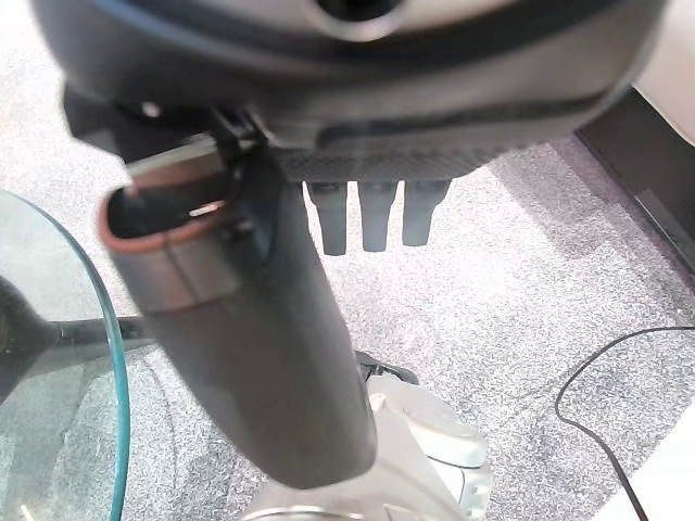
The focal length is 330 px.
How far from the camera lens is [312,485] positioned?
0.286 feet

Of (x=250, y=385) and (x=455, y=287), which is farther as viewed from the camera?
(x=455, y=287)

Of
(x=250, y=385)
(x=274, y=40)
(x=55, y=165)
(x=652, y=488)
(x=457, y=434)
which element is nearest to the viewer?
(x=274, y=40)

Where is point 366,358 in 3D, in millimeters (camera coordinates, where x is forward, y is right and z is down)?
(561, 33, 149)

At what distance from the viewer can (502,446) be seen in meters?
0.537

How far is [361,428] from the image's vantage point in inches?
3.34

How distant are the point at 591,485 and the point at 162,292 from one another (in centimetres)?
71.3

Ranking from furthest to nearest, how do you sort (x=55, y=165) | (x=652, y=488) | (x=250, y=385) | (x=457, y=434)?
(x=55, y=165), (x=652, y=488), (x=457, y=434), (x=250, y=385)

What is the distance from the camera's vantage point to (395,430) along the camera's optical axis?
0.208 metres

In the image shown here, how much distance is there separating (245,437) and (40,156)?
3.125 feet

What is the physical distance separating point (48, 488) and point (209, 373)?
0.803 meters

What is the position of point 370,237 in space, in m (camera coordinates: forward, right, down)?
(0.146, 0.011, -0.016)

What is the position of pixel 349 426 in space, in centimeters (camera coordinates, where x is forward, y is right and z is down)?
(8.0, 0.0, 3.8)

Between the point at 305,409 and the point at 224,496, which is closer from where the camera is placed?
the point at 305,409

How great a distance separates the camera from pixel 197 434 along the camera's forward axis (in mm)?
562

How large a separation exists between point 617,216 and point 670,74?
11.48 inches

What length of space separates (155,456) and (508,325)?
0.651m

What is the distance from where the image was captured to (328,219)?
0.126 metres

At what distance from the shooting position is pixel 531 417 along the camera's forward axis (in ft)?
1.782

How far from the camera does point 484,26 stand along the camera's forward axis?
0.128ft

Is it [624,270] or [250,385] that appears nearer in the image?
[250,385]

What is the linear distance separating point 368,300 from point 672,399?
0.532 meters

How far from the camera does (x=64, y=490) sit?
56.7 cm
